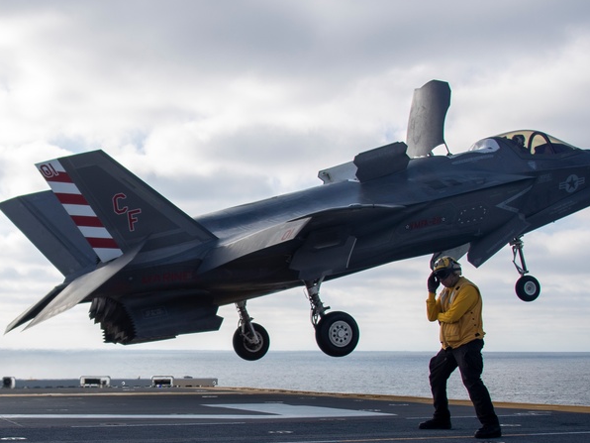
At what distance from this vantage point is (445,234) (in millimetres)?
22036

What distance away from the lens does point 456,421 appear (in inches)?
486

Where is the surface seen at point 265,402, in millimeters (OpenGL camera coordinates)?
(-656, -4075, -18713)

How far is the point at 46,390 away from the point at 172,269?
9438mm

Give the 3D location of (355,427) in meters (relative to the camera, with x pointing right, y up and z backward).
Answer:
(0.84, -2.84, -11.48)

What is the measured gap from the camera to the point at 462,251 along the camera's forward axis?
919 inches

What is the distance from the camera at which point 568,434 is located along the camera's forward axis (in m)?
10.3

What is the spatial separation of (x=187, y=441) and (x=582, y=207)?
687 inches

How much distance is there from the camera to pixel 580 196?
78.2 feet

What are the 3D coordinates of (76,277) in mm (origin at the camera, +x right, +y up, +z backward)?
(-5614, -1453, -21477)

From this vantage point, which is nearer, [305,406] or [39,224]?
[305,406]

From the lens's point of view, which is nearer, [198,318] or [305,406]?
[305,406]

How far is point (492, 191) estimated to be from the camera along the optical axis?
879 inches

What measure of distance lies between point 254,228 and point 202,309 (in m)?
2.52

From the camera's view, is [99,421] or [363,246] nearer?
[99,421]

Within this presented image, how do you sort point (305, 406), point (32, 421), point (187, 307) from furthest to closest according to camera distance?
point (187, 307) → point (305, 406) → point (32, 421)

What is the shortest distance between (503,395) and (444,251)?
174 ft

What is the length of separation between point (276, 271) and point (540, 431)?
11064mm

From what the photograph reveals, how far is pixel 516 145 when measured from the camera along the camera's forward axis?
23.6 meters

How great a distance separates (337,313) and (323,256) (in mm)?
1783

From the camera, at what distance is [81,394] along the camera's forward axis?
24.3 meters

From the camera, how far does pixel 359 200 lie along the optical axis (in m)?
21.4

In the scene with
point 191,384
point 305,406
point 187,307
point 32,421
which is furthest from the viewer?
point 191,384
